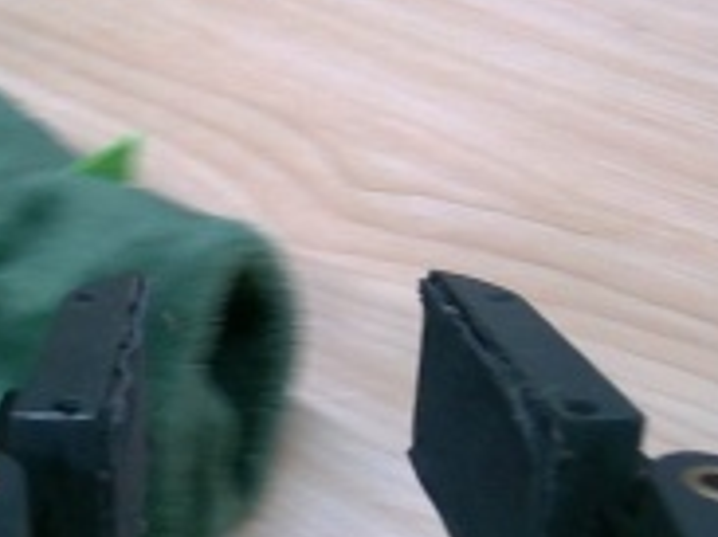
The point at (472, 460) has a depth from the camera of 0.090 metres.
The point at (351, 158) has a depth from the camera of 0.236 metres.
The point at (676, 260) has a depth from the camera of 0.212 metres.
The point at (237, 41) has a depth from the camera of 0.271 metres.
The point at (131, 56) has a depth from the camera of 0.268 metres.
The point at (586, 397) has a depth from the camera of 0.078 metres.
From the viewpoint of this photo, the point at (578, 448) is 0.075 metres away.
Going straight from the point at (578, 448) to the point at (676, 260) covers 0.148 metres.
